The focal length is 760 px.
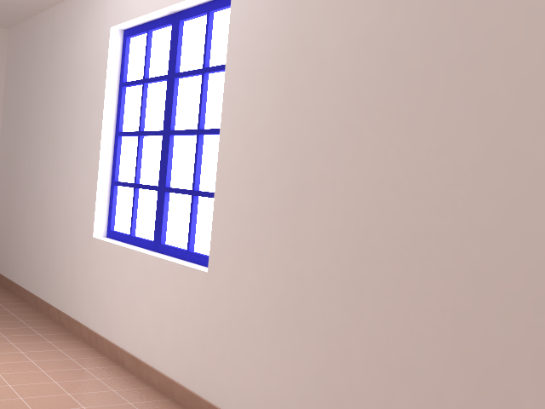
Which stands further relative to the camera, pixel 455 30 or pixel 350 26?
pixel 350 26

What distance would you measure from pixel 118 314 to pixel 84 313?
0.63 m

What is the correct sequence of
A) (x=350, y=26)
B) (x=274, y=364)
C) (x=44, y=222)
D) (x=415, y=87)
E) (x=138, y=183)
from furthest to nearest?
(x=44, y=222)
(x=138, y=183)
(x=274, y=364)
(x=350, y=26)
(x=415, y=87)

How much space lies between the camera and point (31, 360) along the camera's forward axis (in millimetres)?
4606

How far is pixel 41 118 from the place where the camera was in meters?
6.51

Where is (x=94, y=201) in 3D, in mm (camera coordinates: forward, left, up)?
(5240, 1213, 20)

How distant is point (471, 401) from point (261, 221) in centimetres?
138

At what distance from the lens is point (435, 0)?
251 centimetres

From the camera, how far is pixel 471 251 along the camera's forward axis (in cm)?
230

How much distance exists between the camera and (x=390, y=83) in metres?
2.68

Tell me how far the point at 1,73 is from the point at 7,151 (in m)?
0.85

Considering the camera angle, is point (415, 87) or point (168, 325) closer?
point (415, 87)

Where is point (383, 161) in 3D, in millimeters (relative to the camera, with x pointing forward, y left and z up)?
(2683, -398, 154)

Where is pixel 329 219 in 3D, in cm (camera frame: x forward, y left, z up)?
(293, -22, -6)

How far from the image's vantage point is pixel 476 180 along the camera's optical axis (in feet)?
7.56

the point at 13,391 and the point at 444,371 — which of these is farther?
the point at 13,391

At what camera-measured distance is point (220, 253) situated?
3675mm

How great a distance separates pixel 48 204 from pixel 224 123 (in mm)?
2919

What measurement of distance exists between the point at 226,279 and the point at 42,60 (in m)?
3.83

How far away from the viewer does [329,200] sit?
2942 mm

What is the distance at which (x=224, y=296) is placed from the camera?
361 cm

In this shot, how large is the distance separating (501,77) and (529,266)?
57 centimetres

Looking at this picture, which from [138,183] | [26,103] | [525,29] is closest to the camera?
[525,29]
